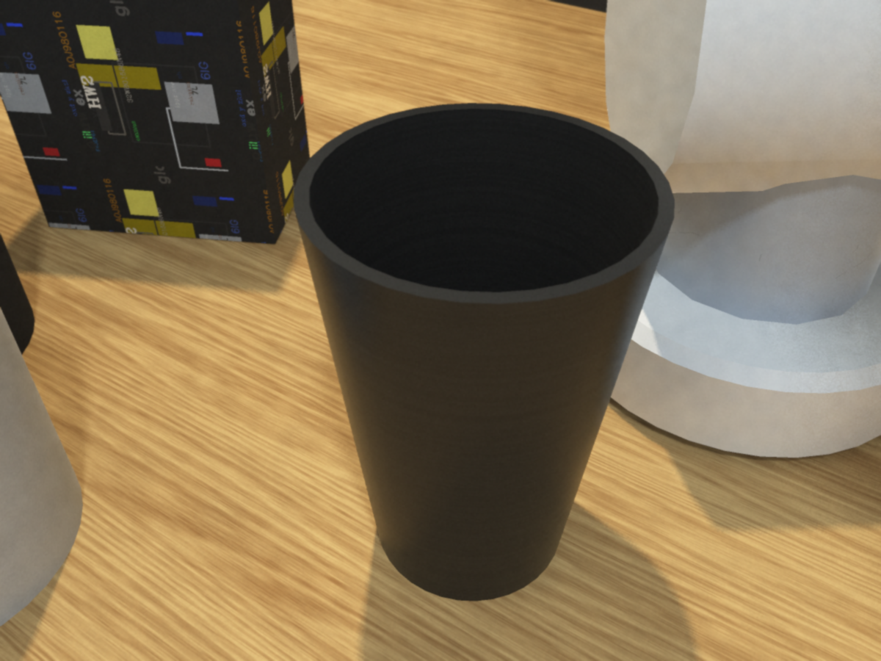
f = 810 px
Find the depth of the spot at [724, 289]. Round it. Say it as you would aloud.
Twenty-four centimetres
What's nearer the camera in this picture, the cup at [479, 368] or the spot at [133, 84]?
The cup at [479, 368]
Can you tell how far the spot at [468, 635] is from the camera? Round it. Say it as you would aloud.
Twenty centimetres
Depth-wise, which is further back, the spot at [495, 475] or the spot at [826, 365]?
The spot at [826, 365]
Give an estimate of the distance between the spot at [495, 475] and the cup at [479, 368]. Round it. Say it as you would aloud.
Three centimetres
